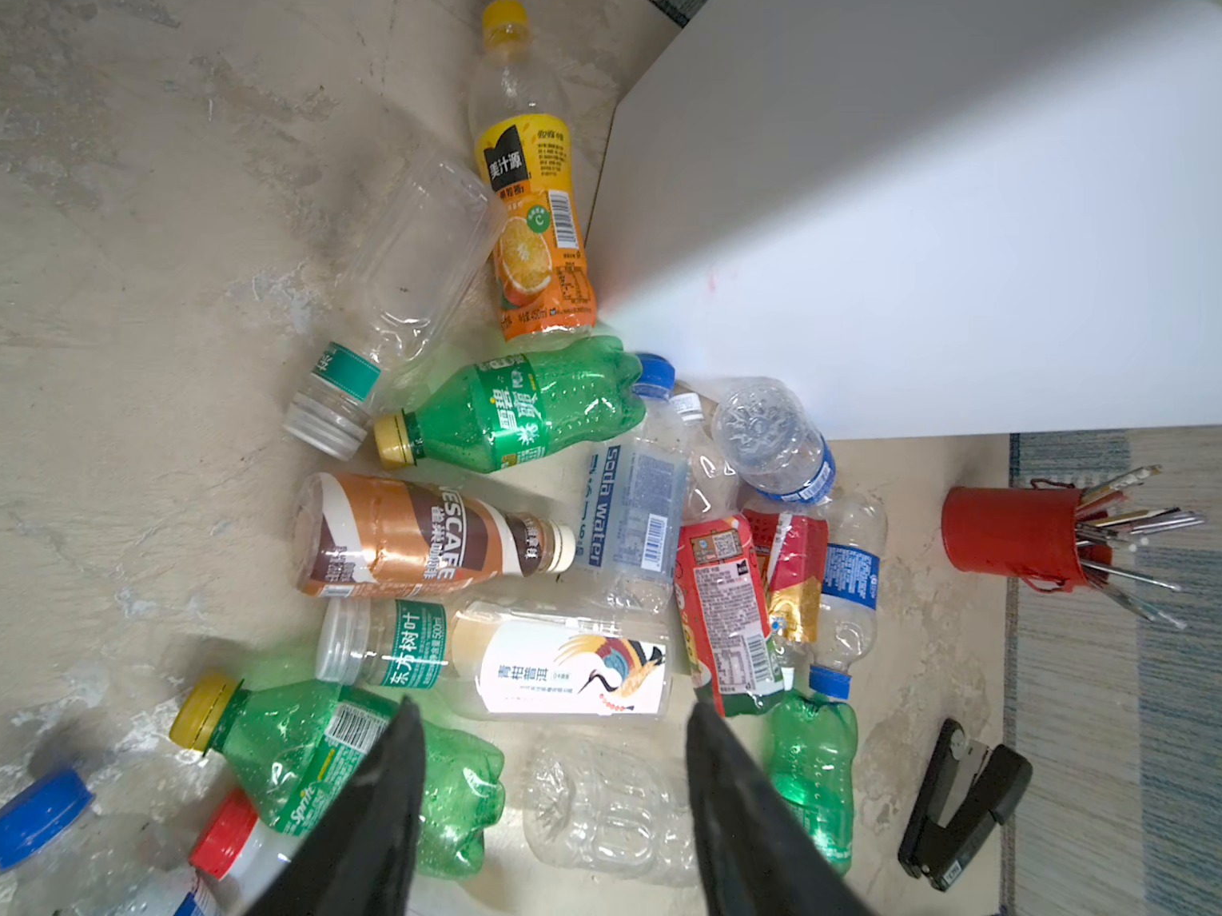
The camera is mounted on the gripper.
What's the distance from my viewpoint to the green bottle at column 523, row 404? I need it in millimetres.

It's about 299mm away.

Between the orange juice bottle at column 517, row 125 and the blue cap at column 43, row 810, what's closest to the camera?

I'd say the blue cap.

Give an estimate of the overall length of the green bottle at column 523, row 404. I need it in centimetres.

around 15.3cm

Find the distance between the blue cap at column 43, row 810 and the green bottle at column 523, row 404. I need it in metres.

The distance is about 0.257m.

